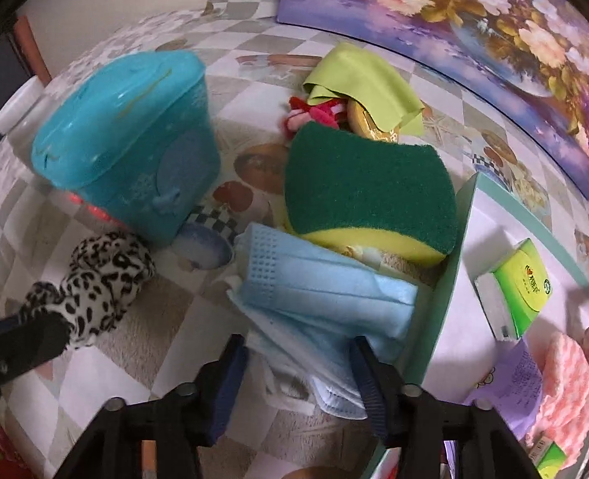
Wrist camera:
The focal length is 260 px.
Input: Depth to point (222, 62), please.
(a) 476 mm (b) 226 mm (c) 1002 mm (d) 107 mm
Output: (b) 226 mm
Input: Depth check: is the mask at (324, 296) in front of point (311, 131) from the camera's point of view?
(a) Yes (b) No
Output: (a) Yes
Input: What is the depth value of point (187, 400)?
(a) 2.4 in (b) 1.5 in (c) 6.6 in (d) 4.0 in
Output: (a) 2.4 in
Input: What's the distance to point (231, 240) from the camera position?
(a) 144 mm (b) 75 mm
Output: (a) 144 mm
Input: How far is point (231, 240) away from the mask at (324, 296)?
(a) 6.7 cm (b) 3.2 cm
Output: (a) 6.7 cm
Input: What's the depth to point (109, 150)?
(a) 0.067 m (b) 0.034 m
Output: (a) 0.067 m
